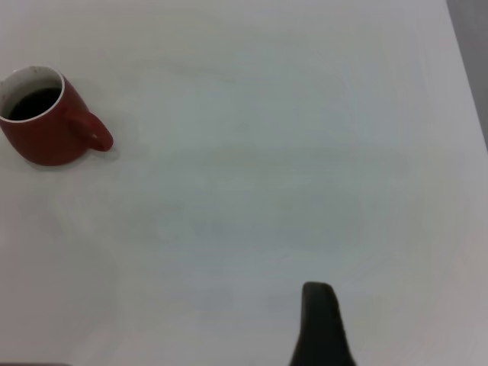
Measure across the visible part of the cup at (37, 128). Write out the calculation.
Actual span ~ 9.7 cm
Opposite edges: (14, 148), (79, 96)
Span in the image = sqrt((79 - 14)**2 + (148 - 96)**2) = 83 px
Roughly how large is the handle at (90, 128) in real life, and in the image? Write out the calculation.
Actual span ~ 6.1 cm
Opposite edges: (75, 110), (108, 150)
Span in the image = sqrt((108 - 75)**2 + (150 - 110)**2) = 52 px
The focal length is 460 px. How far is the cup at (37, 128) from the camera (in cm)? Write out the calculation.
Distance from the camera = focal length * actual span / span in the image = 460 * 9.7 / 83 = 53.8 cm
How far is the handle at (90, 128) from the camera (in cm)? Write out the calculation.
Distance from the camera = focal length * actual span / span in the image = 460 * 6.1 / 52 = 54.0 cm
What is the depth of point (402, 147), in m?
0.570
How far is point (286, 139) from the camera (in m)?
0.579
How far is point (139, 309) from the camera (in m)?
0.480
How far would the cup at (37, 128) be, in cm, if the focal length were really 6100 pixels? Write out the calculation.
Distance from the camera = focal length * actual span / span in the image = 6100 * 9.7 / 83 = 712.9 cm
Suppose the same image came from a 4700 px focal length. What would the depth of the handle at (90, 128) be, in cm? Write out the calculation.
Distance from the camera = focal length * actual span / span in the image = 4700 * 6.1 / 52 = 551.3 cm
